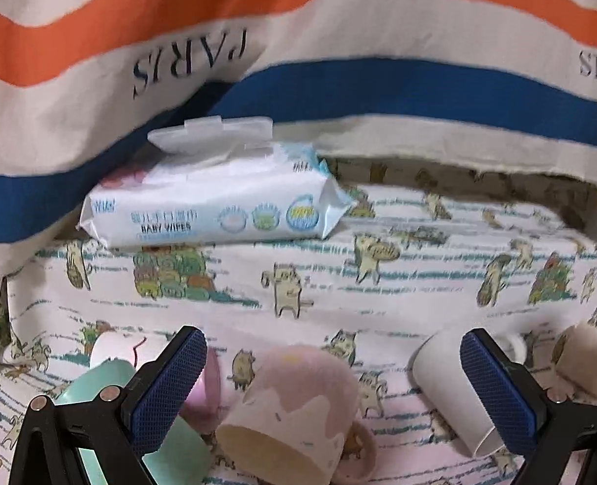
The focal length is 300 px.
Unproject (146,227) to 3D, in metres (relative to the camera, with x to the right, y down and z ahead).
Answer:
(-0.113, -0.011, 0.205)

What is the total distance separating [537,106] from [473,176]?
0.160 metres

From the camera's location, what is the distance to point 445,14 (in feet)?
0.668

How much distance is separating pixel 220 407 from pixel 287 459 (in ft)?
0.348

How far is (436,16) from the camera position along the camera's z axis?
206 millimetres

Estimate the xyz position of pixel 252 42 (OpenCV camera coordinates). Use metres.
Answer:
(-0.048, -0.187, 0.237)

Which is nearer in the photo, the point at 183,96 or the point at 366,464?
the point at 366,464

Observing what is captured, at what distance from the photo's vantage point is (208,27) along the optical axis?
0.195 m

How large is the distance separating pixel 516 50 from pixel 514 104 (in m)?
0.061

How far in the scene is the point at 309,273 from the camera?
0.779 feet

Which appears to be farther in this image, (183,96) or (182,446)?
(183,96)

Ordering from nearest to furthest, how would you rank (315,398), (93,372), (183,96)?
(93,372) → (315,398) → (183,96)

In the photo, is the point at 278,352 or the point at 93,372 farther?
the point at 278,352

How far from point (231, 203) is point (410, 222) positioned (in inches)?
7.23

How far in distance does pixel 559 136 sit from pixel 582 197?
0.251m

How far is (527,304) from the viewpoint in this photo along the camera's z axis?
25.9 cm

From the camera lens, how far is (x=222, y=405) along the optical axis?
0.244 meters

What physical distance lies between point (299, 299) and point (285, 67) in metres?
0.199

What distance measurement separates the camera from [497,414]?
6.6 centimetres

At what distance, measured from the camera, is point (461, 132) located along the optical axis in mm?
258

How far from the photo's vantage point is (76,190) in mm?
196

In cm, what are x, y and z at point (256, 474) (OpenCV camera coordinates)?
(-3.8, 17.5, 17.8)

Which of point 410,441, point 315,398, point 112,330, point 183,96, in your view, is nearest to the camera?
point 315,398
